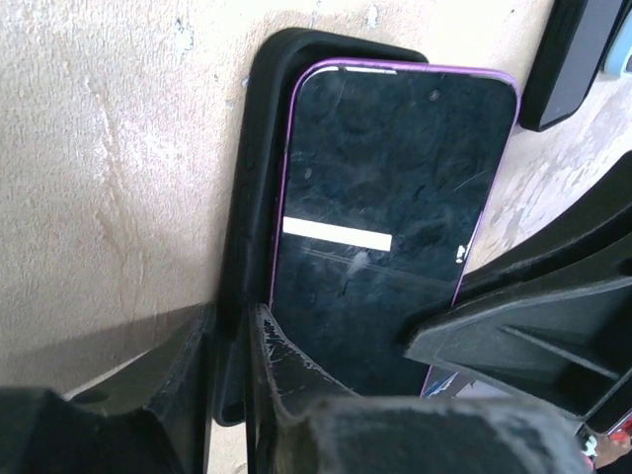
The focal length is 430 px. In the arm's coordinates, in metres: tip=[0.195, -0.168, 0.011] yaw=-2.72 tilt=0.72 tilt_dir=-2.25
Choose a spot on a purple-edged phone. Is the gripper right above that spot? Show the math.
Purple-edged phone: pixel (382, 178)
Going straight down, the gripper lands at: (231, 312)
Gap right in the picture ≈ 0.043 m
Gap up in the picture ≈ 0.047 m
Picture right, in the arm's axes = (cos(yaw), sin(yaw)) = (cos(-2.72), sin(-2.72)) = (-0.912, -0.409)
Picture up, in the arm's axes = (-sin(yaw), cos(yaw)) = (0.409, -0.912)
Move = gap right · picture right + gap up · picture up = 0.043 · (-0.912, -0.409) + 0.047 · (0.409, -0.912) = (-0.020, -0.060) m
Goal = tip + move = (0.195, -0.168) + (-0.020, -0.060) = (0.175, -0.228) m
Length of the move = √((-0.020)² + (-0.060)²) = 0.063 m
Lined up (within 0.02 m)? 0.063 ≥ 0.02, so no
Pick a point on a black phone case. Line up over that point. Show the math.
Black phone case: pixel (254, 178)
Going straight down, the gripper lands at: (231, 312)
Gap right in the picture ≈ 0.008 m
Gap up in the picture ≈ 0.048 m
Picture right, in the arm's axes = (cos(yaw), sin(yaw)) = (cos(-2.72), sin(-2.72)) = (-0.912, -0.409)
Picture up, in the arm's axes = (-sin(yaw), cos(yaw)) = (0.409, -0.912)
Move = gap right · picture right + gap up · picture up = 0.008 · (-0.912, -0.409) + 0.048 · (0.409, -0.912) = (0.012, -0.047) m
Goal = tip + move = (0.195, -0.168) + (0.012, -0.047) = (0.207, -0.215) m
Length of the move = √(0.012² + (-0.047)²) = 0.049 m
Already lined up (within 0.02 m)? 0.049 ≥ 0.02, so no
